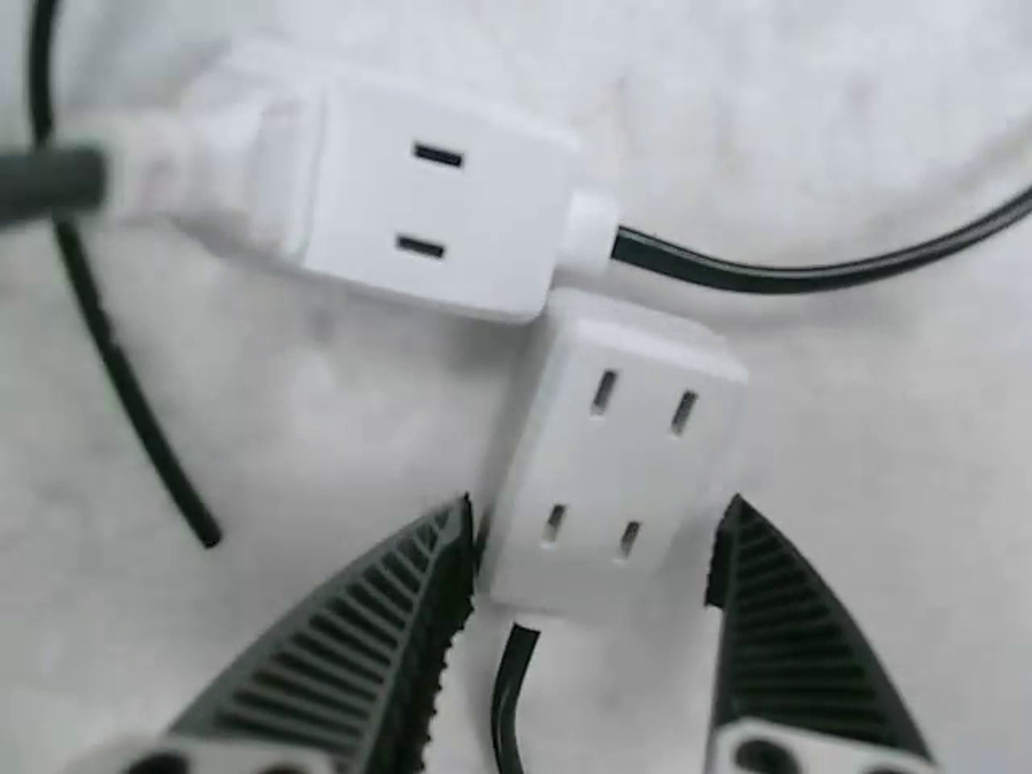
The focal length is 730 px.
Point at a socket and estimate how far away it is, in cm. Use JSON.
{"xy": [620, 434], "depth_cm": 9.5}
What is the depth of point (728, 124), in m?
0.10
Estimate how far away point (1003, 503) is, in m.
0.12
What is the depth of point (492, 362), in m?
0.11
